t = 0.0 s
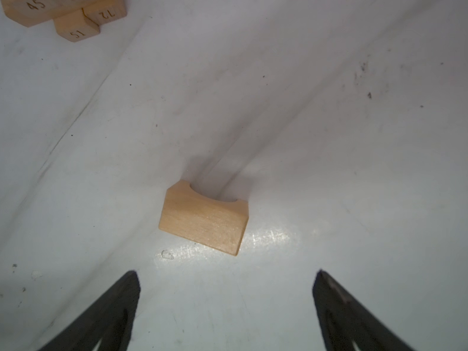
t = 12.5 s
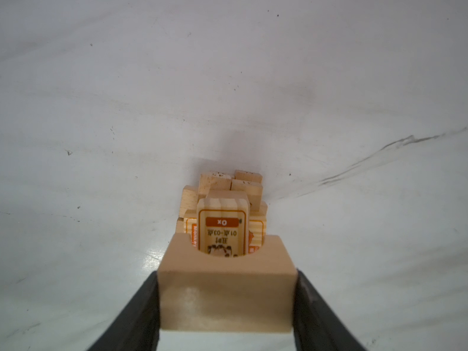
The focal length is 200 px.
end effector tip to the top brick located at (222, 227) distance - 1.0 in.
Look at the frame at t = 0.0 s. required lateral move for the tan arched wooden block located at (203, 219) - Left.
